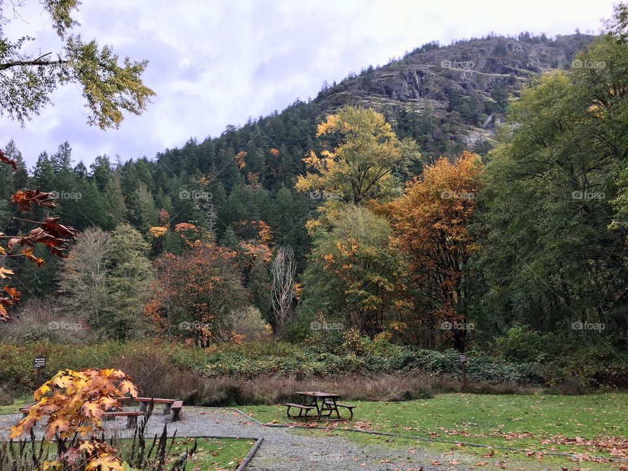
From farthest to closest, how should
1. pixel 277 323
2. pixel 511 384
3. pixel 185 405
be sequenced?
pixel 277 323, pixel 511 384, pixel 185 405

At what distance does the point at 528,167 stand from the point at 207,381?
16.0m

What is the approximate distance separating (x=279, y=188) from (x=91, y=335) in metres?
41.5

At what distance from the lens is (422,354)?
17.8m

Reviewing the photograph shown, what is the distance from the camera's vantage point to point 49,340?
76.2ft

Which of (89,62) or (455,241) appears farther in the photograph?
(455,241)

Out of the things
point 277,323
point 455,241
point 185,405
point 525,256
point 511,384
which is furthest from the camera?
point 277,323

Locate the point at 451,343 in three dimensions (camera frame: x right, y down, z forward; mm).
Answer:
(7395, 5814, 24172)

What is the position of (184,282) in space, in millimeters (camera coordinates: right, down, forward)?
(-6961, 2520, 24250)

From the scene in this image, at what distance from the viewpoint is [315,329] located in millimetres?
22984

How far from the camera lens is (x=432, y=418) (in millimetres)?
10156

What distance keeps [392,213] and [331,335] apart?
910cm

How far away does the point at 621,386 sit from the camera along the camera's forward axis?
14.7 m

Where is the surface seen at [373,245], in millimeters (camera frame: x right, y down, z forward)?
(3044, 521, 23141)

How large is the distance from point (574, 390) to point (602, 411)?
12.7ft

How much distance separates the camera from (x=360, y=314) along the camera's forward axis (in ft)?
77.7

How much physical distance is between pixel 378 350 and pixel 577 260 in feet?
27.7

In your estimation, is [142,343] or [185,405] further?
[142,343]

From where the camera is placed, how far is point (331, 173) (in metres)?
27.9

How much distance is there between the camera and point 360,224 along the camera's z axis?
2386 centimetres

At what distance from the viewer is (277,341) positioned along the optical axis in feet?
72.2

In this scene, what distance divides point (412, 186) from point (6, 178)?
5072 centimetres

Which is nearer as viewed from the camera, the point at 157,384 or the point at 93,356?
the point at 157,384
